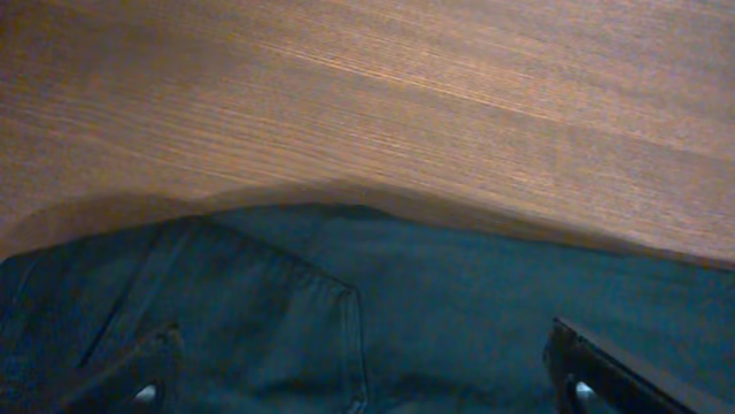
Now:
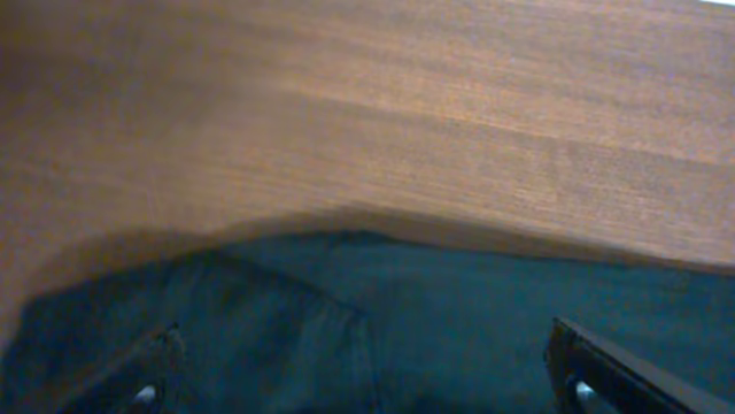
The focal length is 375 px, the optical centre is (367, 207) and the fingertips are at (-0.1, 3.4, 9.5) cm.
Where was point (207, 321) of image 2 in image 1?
[192, 288]
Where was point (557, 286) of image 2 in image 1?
[548, 271]
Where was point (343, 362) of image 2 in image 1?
[332, 336]
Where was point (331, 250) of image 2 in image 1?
[324, 223]
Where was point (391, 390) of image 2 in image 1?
[377, 366]
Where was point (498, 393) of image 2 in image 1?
[485, 373]
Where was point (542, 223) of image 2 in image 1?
[537, 207]
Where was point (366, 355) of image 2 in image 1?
[355, 330]
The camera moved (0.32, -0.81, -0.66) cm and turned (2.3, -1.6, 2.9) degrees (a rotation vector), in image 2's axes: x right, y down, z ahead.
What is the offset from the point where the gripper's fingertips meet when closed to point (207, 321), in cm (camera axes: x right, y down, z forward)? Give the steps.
In image 1: (192, 288)
Lens distortion: small, but the point shifts too little to triangulate reliably
Depth ≈ 26.1 cm
Right of the camera ≈ -11.3 cm
Down from the camera ≈ 8.0 cm
From the fingertips = (right, down, depth) − fingertips = (-11.3, 8.0, 26.1) − (-0.1, 3.4, 9.5) = (-11.2, 4.6, 16.6) cm
Between the fingers? no
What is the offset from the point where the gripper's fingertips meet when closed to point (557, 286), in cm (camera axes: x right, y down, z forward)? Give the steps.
In image 1: (548, 271)
Lens distortion: small
Corrected for the turn = (548, 271) rotated by (-2.3, 1.6, -2.9) degrees = (566, 278)
Disparity in x = 566 − 557 = 9 px, too small to triangulate
Depth ≈ 27.7 cm
Right of the camera ≈ 14.2 cm
Down from the camera ≈ 5.9 cm
From the fingertips = (right, down, depth) − fingertips = (14.2, 5.9, 27.7) − (-0.1, 3.4, 9.5) = (14.3, 2.5, 18.2) cm
Between the fingers? no
